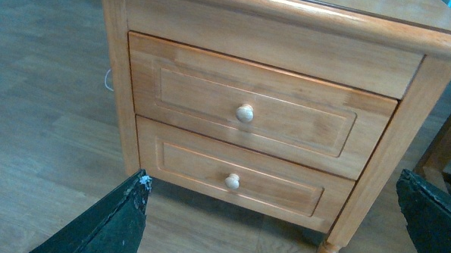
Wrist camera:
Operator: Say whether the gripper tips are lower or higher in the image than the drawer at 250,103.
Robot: Lower.
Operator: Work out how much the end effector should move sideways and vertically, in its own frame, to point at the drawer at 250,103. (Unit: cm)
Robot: Right by 0.2 centimetres, then down by 13.8 centimetres.
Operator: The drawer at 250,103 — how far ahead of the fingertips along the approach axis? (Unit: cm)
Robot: Approximately 30.2 centimetres.
